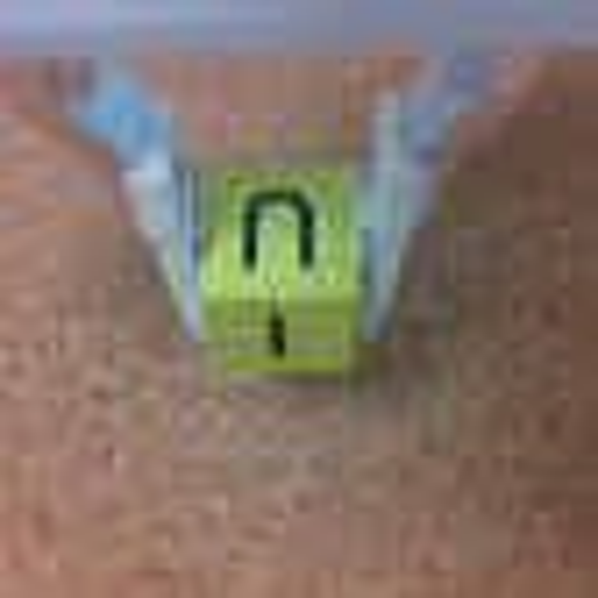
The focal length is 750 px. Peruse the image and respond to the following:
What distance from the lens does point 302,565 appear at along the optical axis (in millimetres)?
208

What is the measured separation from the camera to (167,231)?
158 millimetres

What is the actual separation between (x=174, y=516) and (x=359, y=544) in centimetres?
5.4

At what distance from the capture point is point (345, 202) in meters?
0.175

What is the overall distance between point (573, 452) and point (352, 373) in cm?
6.8

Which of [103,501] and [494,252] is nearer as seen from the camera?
[103,501]

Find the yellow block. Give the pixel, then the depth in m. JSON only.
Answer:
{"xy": [281, 274], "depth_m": 0.168}

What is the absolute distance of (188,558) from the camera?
0.211 meters

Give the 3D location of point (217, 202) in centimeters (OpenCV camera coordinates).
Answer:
(-2.1, -2.3, 17.6)

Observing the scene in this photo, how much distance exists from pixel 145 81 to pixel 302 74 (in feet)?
0.218

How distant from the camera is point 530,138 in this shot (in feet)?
0.922

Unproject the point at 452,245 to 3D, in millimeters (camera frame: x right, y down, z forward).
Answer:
(50, -19, 259)

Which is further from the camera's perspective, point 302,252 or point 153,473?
point 153,473

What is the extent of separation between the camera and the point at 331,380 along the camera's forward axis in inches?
9.31

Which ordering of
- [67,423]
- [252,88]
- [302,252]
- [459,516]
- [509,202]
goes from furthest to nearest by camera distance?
[252,88] → [509,202] → [67,423] → [459,516] → [302,252]

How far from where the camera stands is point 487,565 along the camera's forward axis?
0.667ft

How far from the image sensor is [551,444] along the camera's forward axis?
0.219 metres
